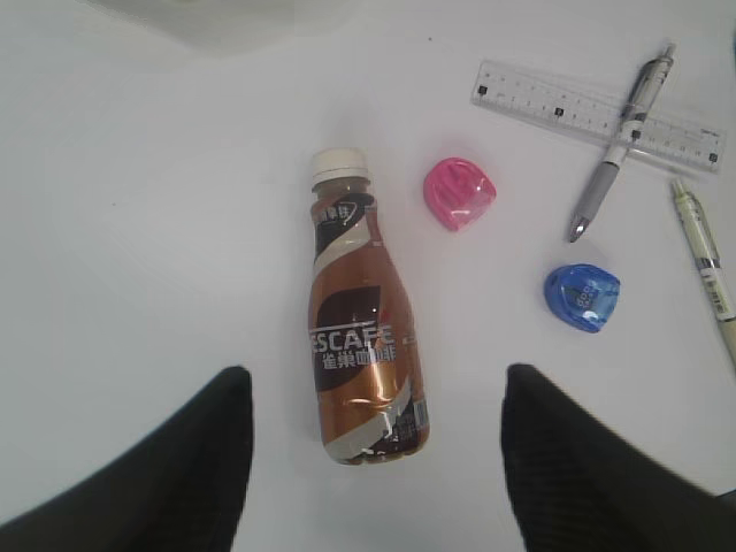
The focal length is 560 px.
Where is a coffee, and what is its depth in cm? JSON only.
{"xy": [362, 346], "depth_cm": 28.1}
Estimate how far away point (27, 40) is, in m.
0.332
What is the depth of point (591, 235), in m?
0.361
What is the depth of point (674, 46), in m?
0.373
